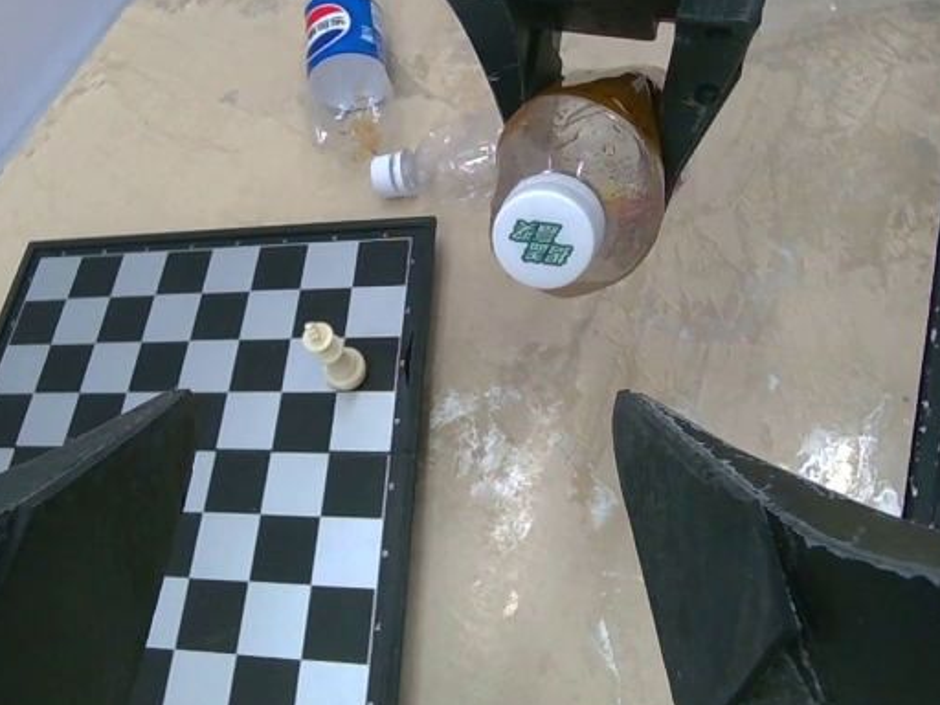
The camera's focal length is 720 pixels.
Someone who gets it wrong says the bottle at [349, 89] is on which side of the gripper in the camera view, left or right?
right
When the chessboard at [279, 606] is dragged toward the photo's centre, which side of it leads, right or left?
right
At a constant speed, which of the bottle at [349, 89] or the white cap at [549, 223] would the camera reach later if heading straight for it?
the bottle
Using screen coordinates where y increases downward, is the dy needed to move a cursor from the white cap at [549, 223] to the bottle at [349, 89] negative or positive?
negative
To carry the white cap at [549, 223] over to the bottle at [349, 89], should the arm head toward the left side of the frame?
yes
